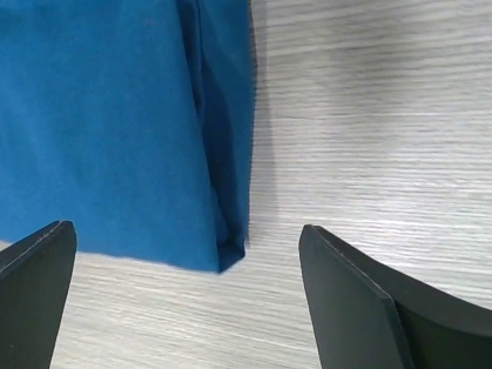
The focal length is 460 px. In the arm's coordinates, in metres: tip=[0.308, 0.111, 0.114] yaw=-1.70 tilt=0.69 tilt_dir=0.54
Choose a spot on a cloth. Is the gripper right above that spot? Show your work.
Cloth: pixel (59, 52)
Spot straight below the gripper: (277, 151)
Error right in the image ~ -0.113 m
Error up in the image ~ 0.045 m
Image right, in the arm's axes = (cos(yaw), sin(yaw)) = (cos(-1.70), sin(-1.70)) = (-0.129, -0.992)
Image up, in the arm's axes = (-sin(yaw), cos(yaw)) = (0.992, -0.129)
Move = error right * image right + error up * image up = -0.113 * (-0.129, -0.992) + 0.045 * (0.992, -0.129) = (0.059, 0.106) m
New position = tip + move = (0.308, 0.111) + (0.059, 0.106) = (0.367, 0.217) m
Length of the move = sqrt(0.059**2 + 0.106**2) = 0.121 m
Lined up (within 0.02 m)? 0.121 >= 0.02, so no
